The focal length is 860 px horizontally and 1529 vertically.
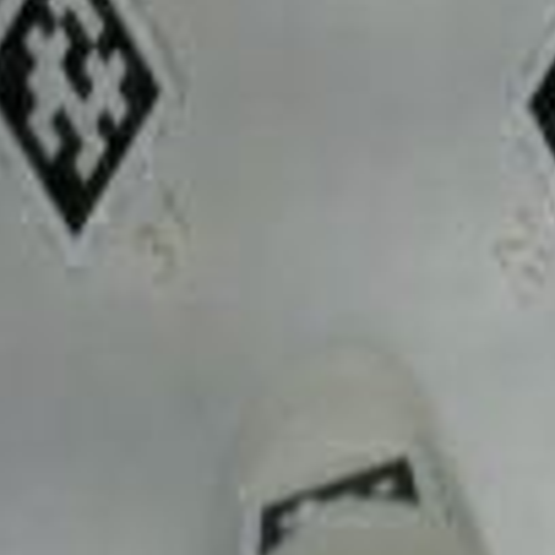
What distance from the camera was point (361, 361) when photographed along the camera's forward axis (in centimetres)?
14.4

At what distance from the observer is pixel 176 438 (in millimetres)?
149

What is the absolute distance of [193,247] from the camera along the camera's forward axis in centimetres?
14.7

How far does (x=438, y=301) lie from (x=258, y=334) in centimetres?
3.1

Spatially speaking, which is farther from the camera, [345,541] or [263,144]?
[263,144]

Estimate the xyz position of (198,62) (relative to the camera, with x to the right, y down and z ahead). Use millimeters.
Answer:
(-13, -20, 144)

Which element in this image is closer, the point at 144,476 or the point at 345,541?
the point at 345,541

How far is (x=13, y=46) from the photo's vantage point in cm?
14.4

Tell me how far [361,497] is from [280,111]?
0.053 meters

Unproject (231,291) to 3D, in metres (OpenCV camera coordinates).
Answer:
(-0.008, 0.001, 0.147)

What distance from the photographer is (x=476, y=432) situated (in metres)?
0.149

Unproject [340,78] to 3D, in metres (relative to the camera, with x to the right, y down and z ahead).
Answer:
(0.010, -0.019, 0.144)

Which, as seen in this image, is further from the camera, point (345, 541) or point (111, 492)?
point (111, 492)

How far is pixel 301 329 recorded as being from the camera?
0.148 metres

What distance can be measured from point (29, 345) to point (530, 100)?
88 mm

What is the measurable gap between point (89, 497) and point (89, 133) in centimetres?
3.5

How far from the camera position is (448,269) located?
14.7 centimetres

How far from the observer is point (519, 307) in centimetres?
14.7

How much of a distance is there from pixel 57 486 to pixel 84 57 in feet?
0.135

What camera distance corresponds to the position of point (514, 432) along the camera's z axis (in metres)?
0.148
